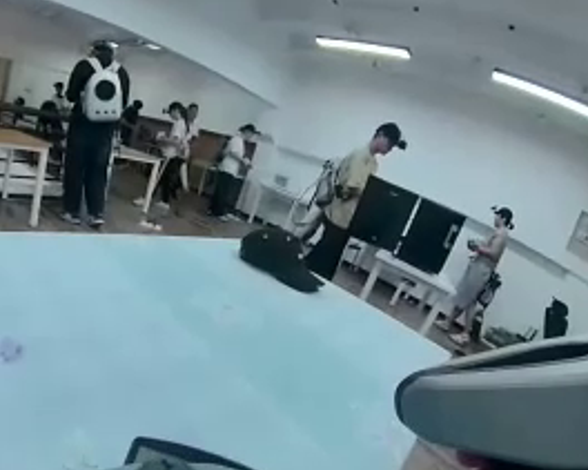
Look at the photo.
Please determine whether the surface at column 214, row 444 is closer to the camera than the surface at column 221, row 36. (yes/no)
yes
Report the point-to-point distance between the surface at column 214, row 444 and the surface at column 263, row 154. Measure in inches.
242.8
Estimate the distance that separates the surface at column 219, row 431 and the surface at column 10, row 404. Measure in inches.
8.9
